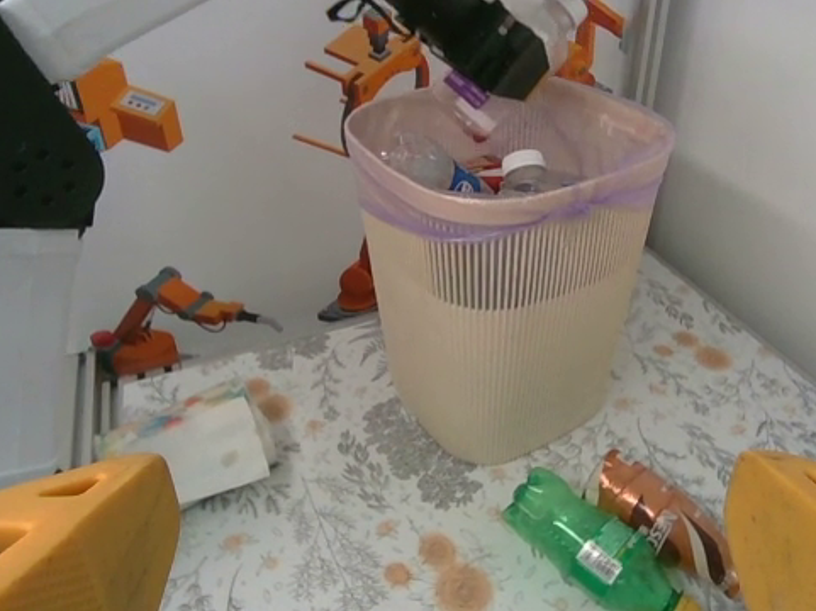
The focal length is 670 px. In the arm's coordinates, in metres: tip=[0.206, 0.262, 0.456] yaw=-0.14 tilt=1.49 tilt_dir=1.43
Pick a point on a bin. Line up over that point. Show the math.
Bin: pixel (504, 294)
Where the gripper would land: below the image
Gap right in the image: about 0.047 m
Gap up in the image: about 0.367 m
Image right, in the arm's axes = (cos(yaw), sin(yaw)) = (cos(-0.14), sin(-0.14)) = (0.990, -0.140)
Image up, in the arm's axes = (-sin(yaw), cos(yaw)) = (0.140, 0.990)
Move = gap right * image right + gap up * image up = 0.047 * (0.990, -0.140) + 0.367 * (0.140, 0.990) = (0.098, 0.357) m
Goal = tip + move = (0.206, 0.262) + (0.098, 0.357) = (0.304, 0.619) m
Distance to move = sqrt(0.098^2 + 0.357^2) = 0.370 m
Lined up to begin with (within 0.02 m)? 0.370 >= 0.02, so no
